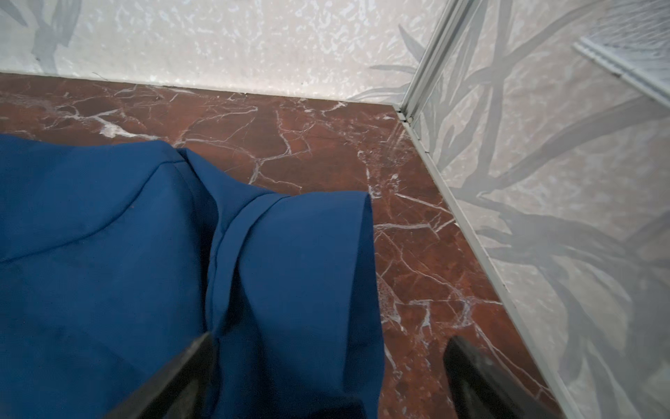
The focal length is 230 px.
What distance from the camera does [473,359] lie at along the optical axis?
7.6cm

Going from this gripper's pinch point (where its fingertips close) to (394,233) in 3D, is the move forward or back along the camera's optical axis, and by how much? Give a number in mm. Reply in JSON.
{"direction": "forward", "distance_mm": 200}

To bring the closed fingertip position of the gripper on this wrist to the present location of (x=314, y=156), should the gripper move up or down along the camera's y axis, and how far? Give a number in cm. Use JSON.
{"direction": "up", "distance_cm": 12.5}

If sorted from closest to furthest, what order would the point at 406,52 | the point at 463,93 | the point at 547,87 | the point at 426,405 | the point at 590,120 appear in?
the point at 426,405 → the point at 590,120 → the point at 547,87 → the point at 463,93 → the point at 406,52

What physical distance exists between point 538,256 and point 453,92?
0.928 feet

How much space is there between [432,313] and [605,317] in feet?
0.591

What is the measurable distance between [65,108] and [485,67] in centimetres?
58.2

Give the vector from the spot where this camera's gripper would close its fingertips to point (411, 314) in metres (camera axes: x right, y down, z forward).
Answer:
(0.088, 0.048, 0.147)

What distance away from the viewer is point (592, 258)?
25.3cm

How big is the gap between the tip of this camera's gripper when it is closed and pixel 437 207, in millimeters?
292

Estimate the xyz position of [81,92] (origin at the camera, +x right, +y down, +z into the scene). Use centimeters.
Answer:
(-32.9, -15.0, 31.6)

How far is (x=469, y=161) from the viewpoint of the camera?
394 millimetres

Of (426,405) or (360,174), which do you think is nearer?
(426,405)

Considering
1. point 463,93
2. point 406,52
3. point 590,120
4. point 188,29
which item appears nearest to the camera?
point 590,120

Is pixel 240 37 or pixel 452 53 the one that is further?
pixel 452 53

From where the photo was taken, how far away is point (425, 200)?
0.336 metres

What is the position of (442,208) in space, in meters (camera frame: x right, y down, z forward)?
(0.165, -0.004, 0.335)

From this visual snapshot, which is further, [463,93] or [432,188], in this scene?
[463,93]

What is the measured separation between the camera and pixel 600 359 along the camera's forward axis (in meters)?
0.249

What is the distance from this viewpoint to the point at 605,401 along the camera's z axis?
24.7 cm

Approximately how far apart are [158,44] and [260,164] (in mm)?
242

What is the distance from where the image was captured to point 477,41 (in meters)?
0.368

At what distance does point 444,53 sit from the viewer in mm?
415

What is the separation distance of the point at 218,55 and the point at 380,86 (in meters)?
0.297

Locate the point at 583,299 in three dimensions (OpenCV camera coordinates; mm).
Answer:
(285, 91, 261)

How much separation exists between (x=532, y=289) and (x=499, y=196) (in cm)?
12.4

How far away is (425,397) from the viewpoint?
20.2 cm
